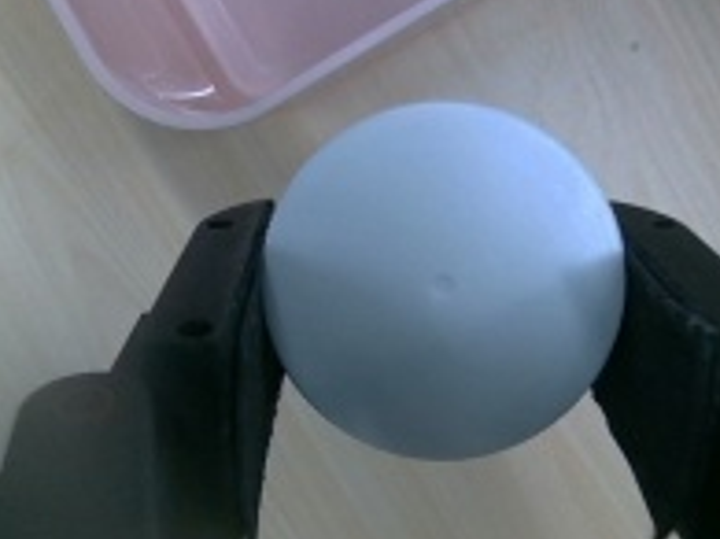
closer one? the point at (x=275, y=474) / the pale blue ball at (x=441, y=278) The pale blue ball at (x=441, y=278).
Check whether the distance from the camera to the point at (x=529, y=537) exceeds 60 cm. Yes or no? No.
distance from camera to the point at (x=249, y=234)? 9.4 cm.
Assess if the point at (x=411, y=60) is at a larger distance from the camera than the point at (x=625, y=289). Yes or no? Yes.
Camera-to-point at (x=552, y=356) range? 8.6 cm.
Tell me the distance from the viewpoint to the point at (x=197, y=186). 28.6 cm.
